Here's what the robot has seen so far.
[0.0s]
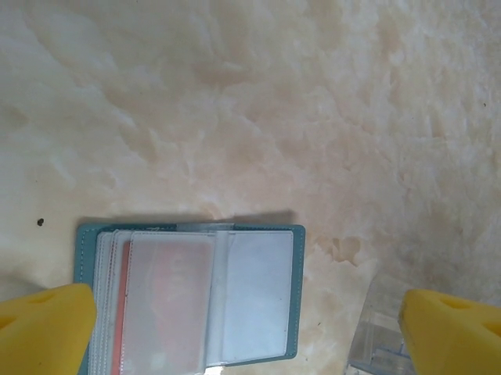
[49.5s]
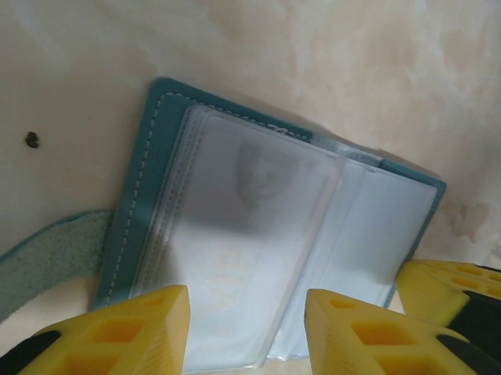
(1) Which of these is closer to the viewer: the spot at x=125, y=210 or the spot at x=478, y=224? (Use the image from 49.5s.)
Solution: the spot at x=125, y=210
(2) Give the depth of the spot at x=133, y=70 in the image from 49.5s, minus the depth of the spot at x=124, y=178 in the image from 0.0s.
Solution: -10.5 cm
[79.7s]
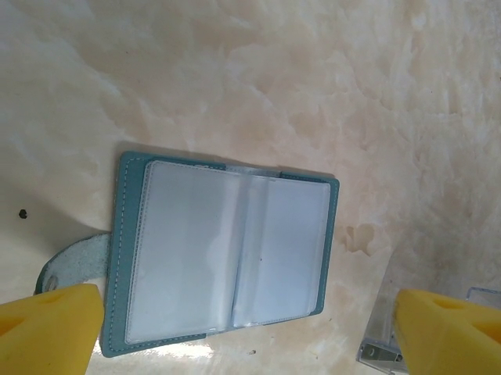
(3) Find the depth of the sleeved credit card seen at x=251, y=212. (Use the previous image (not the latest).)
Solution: 10.8 cm
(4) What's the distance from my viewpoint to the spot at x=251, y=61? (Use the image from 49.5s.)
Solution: 9.6 cm
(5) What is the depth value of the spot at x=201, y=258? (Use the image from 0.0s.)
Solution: 20.4 cm
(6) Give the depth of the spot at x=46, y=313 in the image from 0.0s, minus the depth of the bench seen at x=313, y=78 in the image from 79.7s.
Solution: -14.1 cm
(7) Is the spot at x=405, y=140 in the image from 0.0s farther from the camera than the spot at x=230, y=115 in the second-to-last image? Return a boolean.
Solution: true
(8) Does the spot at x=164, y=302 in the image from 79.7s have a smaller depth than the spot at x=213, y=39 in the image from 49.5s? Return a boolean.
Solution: false
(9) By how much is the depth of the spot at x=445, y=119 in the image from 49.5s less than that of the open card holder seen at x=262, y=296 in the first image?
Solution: 7.6 cm
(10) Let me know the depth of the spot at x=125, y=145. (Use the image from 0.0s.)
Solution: 18.6 cm
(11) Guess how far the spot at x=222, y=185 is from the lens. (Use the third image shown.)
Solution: 18.3 cm
